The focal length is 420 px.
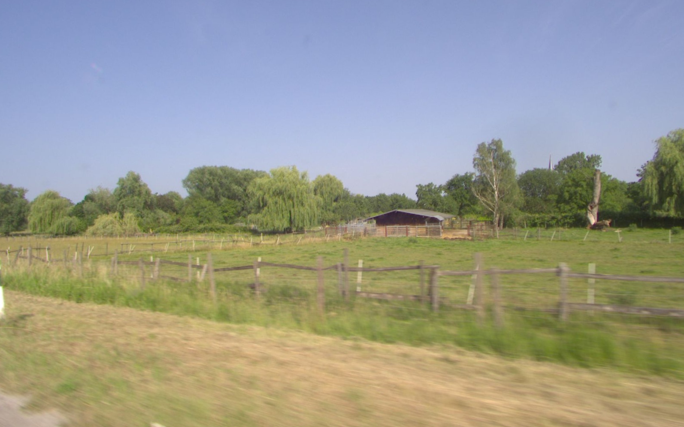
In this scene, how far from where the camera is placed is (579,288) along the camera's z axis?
53.4 ft

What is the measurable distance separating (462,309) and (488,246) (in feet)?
119

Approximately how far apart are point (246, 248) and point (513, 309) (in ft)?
135

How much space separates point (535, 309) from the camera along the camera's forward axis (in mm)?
10613

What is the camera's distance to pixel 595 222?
61.3 meters

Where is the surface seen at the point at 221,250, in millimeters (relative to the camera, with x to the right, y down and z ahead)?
(-13166, 3895, 45918)

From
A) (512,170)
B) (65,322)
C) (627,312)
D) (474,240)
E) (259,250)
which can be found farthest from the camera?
(512,170)

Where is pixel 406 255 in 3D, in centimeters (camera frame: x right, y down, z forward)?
(571, 362, 3708)

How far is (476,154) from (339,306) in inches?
2386

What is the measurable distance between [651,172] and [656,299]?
171ft

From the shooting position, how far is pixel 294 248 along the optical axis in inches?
1893

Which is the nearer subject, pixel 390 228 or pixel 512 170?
pixel 390 228

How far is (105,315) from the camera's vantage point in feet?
26.3

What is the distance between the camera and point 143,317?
8423mm

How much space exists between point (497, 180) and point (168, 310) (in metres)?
62.5

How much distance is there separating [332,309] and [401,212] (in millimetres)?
52805

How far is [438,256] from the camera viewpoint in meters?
36.3

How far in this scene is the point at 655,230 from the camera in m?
55.9

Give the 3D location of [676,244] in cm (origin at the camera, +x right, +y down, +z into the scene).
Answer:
(3074, 276, 3846)

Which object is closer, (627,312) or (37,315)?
(37,315)

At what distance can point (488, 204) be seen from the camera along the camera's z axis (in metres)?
68.0

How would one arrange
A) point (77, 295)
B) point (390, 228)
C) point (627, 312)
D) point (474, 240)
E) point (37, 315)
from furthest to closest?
1. point (390, 228)
2. point (474, 240)
3. point (77, 295)
4. point (627, 312)
5. point (37, 315)

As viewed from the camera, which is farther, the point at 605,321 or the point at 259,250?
the point at 259,250
